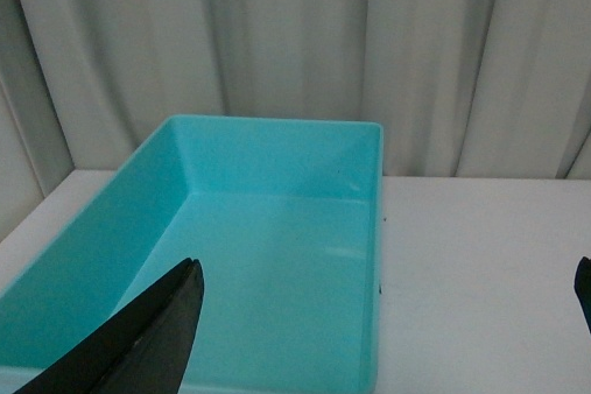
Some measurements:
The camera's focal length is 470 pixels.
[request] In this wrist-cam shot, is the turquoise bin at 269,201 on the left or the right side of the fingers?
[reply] left
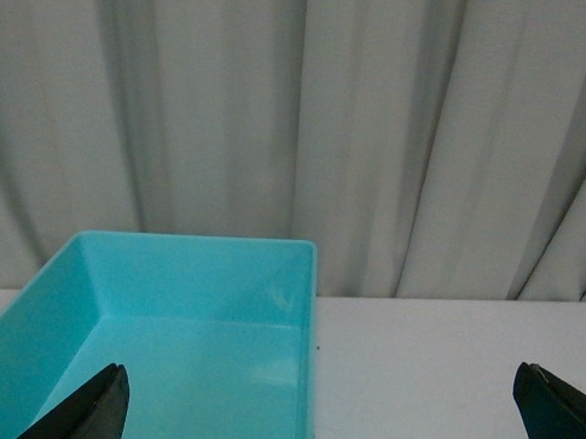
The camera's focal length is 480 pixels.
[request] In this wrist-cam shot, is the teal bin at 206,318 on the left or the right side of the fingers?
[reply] left
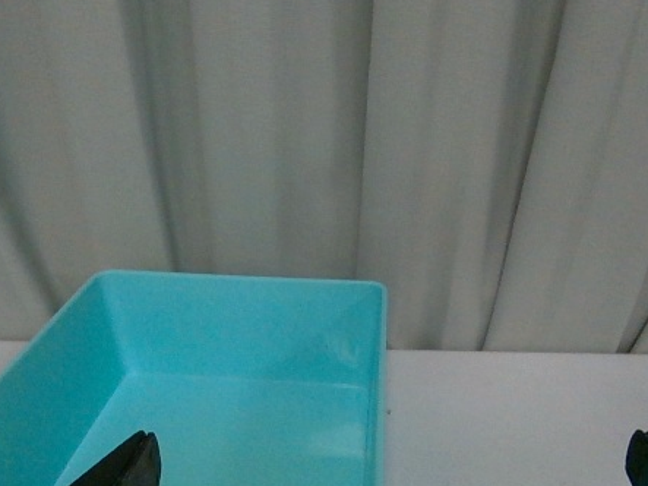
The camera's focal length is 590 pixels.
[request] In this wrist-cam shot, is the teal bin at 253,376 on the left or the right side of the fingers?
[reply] left
